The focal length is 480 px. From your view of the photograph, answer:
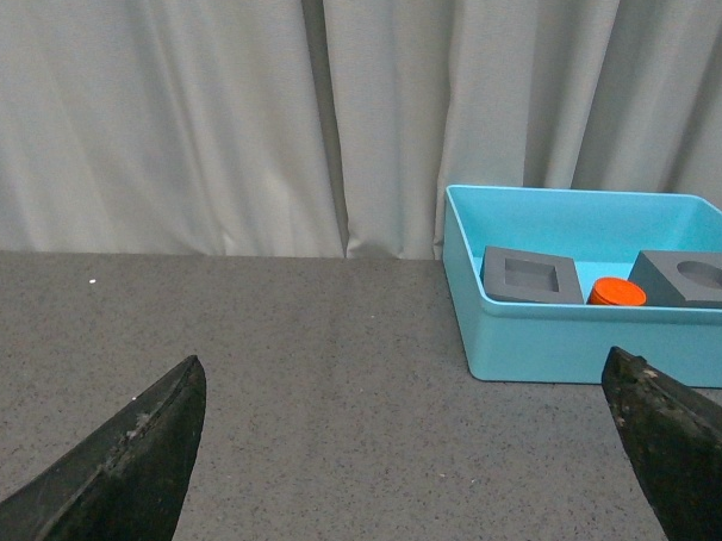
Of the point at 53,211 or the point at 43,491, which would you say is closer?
the point at 43,491

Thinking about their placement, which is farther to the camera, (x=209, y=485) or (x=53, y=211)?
(x=53, y=211)

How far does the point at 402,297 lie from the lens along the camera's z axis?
0.577 m

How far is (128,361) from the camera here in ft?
1.545

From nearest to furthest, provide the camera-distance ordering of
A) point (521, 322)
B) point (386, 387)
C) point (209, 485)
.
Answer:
point (209, 485) → point (521, 322) → point (386, 387)

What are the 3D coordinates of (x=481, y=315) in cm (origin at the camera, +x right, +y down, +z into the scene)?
(10.6, 3.9, 41.7)

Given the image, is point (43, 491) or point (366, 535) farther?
point (366, 535)

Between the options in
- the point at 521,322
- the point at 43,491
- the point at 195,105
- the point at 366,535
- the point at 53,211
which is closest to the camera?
the point at 43,491

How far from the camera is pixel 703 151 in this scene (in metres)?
0.613

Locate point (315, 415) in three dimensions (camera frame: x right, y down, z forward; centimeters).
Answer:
(-4.1, 13.0, 42.3)

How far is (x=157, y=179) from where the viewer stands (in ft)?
1.904

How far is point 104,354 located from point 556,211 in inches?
22.04

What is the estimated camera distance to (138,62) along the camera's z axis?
512 mm

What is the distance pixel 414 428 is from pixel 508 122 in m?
0.358

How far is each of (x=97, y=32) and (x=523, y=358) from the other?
537 mm

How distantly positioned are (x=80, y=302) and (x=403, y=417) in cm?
40.0

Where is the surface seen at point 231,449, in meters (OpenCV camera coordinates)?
(-0.108, 0.149, 0.390)

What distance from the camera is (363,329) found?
0.525 metres

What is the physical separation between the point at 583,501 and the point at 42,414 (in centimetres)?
45.9

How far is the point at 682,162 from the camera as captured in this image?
2.083 ft

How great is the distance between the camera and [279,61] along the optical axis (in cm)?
50.7

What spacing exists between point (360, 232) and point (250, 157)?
6.48 inches

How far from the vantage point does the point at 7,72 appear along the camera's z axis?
51.6 cm
